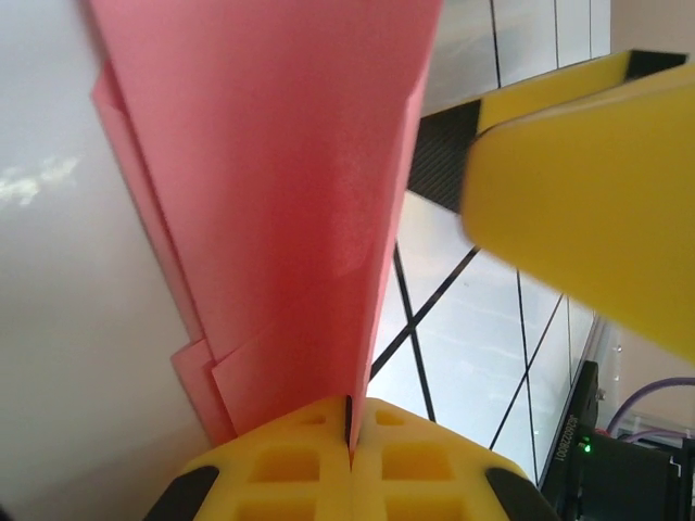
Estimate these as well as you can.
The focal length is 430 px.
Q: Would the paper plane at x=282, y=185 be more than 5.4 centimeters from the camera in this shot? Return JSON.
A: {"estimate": true}
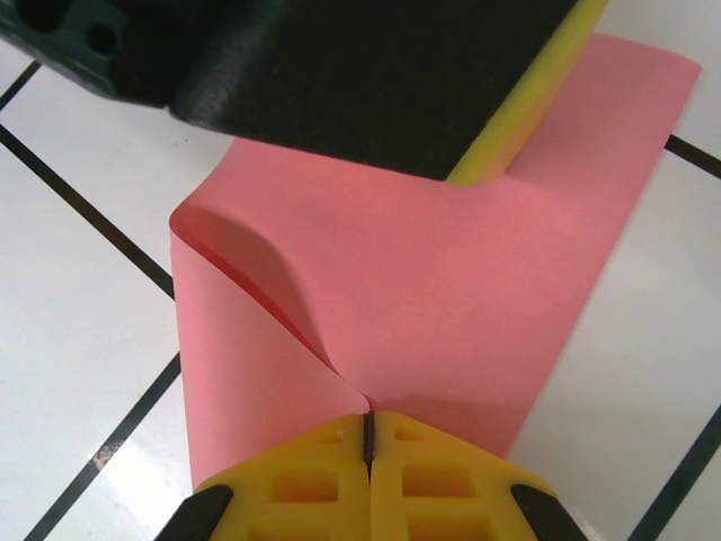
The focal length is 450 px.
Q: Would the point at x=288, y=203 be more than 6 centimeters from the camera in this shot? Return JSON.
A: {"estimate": true}
